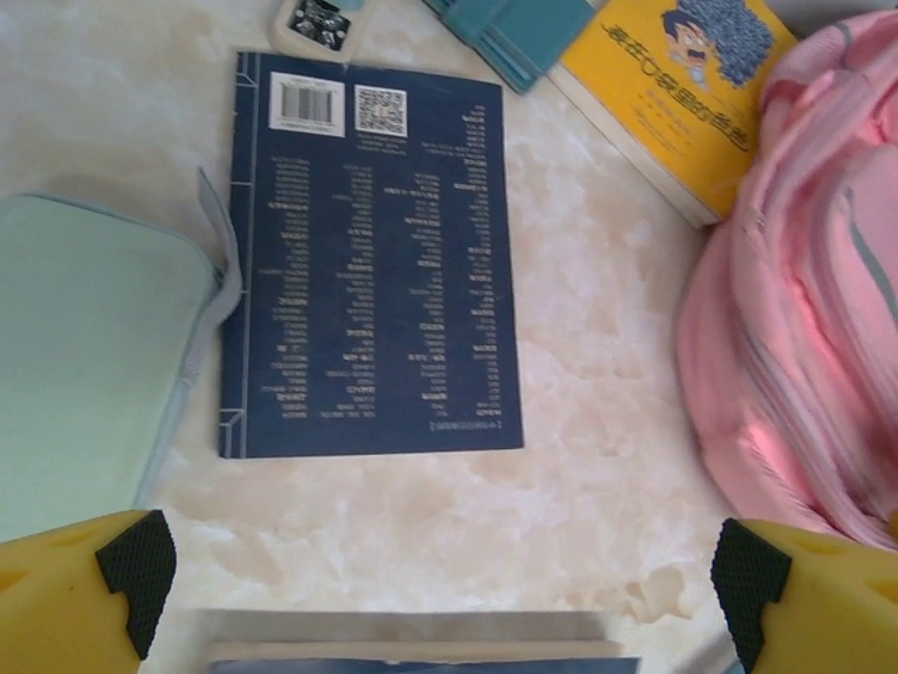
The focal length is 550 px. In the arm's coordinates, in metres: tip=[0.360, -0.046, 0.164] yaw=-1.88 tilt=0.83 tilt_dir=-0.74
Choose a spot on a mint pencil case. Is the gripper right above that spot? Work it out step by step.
Mint pencil case: pixel (114, 302)
Spot straight below the gripper: (290, 516)
Error right in the image ≈ -0.070 m
Error up in the image ≈ 0.069 m
Image right, in the arm's axes = (cos(yaw), sin(yaw)) = (cos(-1.88), sin(-1.88)) = (-0.304, -0.953)
Image up, in the arm's axes = (-sin(yaw), cos(yaw)) = (0.953, -0.304)
Move = error right × image right + error up × image up = -0.070 × (-0.304, -0.953) + 0.069 × (0.953, -0.304) = (0.087, 0.046) m
Target = tip + move = (0.360, -0.046) + (0.087, 0.046) = (0.447, 0.000) m
Length of the move = √(0.087² + 0.046²) = 0.098 m
Lined up (within 0.02 m)? 0.098 ≥ 0.02, so no
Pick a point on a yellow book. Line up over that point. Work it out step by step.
Yellow book: pixel (665, 73)
Spot straight below the gripper: (290, 516)
Error right in the image ≈ 0.216 m
Error up in the image ≈ 0.277 m
Image right, in the arm's axes = (cos(yaw), sin(yaw)) = (cos(-1.88), sin(-1.88)) = (-0.304, -0.953)
Image up, in the arm's axes = (-sin(yaw), cos(yaw)) = (0.953, -0.304)
Move = error right × image right + error up × image up = 0.216 × (-0.304, -0.953) + 0.277 × (0.953, -0.304) = (0.198, -0.290) m
Target = tip + move = (0.360, -0.046) + (0.198, -0.290) = (0.558, -0.336) m
Length of the move = √(0.198² + (-0.290)²) = 0.351 m
Lined up before moving (within 0.02 m)? 0.351 ≥ 0.02, so no
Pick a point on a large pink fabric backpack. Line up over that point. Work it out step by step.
Large pink fabric backpack: pixel (787, 340)
Spot straight below the gripper: (290, 516)
Error right in the image ≈ 0.231 m
Error up in the image ≈ 0.085 m
Image right, in the arm's axes = (cos(yaw), sin(yaw)) = (cos(-1.88), sin(-1.88)) = (-0.304, -0.953)
Image up, in the arm's axes = (-sin(yaw), cos(yaw)) = (0.953, -0.304)
Move = error right × image right + error up × image up = 0.231 × (-0.304, -0.953) + 0.085 × (0.953, -0.304) = (0.011, -0.246) m
Target = tip + move = (0.360, -0.046) + (0.011, -0.246) = (0.371, -0.292) m
Length of the move = √(0.011² + (-0.246)²) = 0.246 m
Lined up before moving (within 0.02 m)? 0.246 ≥ 0.02, so no
